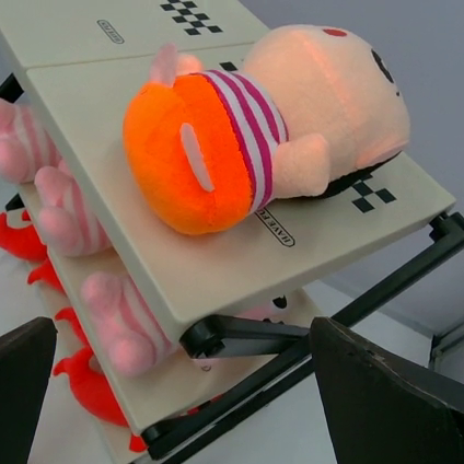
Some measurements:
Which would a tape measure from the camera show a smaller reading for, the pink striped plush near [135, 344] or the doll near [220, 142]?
the doll
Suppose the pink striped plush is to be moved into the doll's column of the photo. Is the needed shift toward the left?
no
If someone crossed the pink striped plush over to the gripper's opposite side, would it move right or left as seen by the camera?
right
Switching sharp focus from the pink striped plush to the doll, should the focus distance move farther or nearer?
nearer
